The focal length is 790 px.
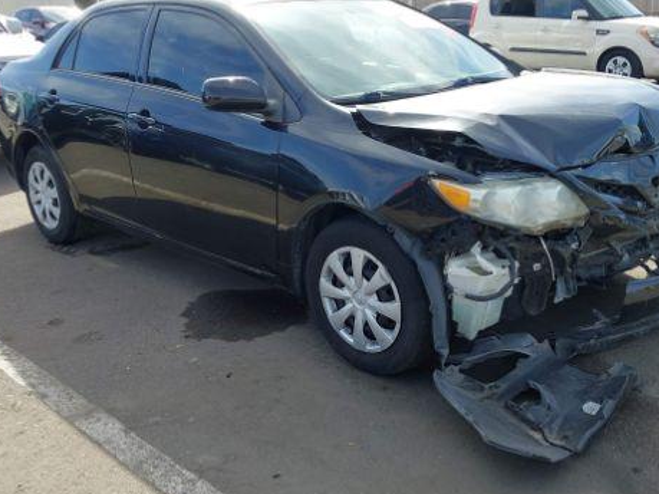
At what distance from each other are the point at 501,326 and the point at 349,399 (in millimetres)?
819

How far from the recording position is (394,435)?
3.25m

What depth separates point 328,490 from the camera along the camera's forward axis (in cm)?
293

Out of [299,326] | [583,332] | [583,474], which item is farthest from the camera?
[299,326]

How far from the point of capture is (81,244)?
5.94m

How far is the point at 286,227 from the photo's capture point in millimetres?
3885

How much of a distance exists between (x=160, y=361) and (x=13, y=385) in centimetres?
68

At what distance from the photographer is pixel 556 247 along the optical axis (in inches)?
130

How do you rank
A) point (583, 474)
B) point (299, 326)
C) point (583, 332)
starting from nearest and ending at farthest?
point (583, 474)
point (583, 332)
point (299, 326)

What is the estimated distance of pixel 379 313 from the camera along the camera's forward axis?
3.58 metres

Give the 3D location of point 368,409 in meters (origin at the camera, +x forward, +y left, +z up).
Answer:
(3.45, -0.17, -0.71)

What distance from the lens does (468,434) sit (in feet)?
10.6

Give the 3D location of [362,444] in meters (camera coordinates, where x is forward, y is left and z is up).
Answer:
(3.20, -0.13, -0.79)

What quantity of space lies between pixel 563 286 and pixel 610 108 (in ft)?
2.94

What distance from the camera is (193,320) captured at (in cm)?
448

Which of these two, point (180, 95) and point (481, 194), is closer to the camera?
point (481, 194)

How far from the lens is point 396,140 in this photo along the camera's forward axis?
3487 millimetres

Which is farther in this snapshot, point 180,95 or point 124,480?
point 180,95

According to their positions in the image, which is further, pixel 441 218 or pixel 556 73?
pixel 556 73

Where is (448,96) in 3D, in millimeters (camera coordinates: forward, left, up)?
(3901, -593, 746)

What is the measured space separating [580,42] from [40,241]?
954 centimetres

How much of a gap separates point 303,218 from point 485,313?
1.02 metres

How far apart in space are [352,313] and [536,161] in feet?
3.62
